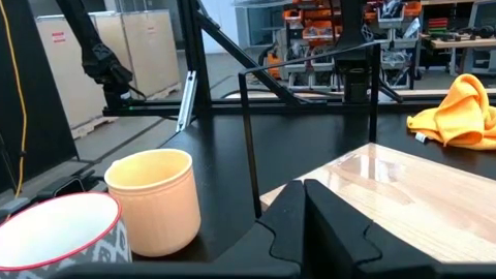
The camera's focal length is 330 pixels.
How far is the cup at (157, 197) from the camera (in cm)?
36.2
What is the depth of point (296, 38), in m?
2.319
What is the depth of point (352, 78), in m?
0.707
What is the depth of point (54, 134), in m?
2.466
